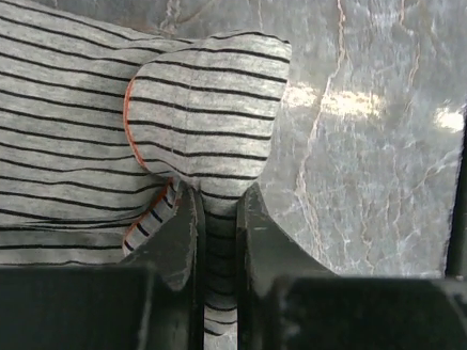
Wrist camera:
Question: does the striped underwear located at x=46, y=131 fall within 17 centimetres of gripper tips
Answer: yep

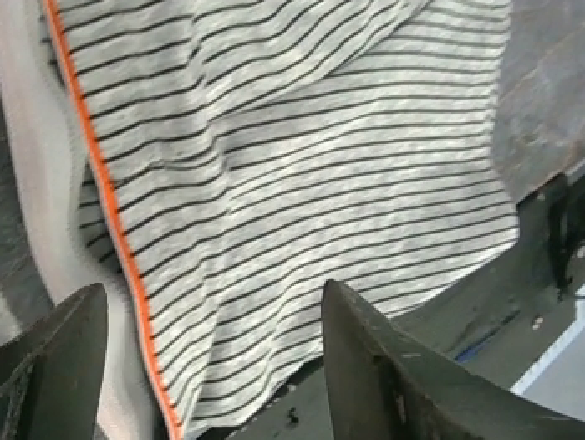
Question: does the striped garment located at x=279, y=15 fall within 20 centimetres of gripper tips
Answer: yep

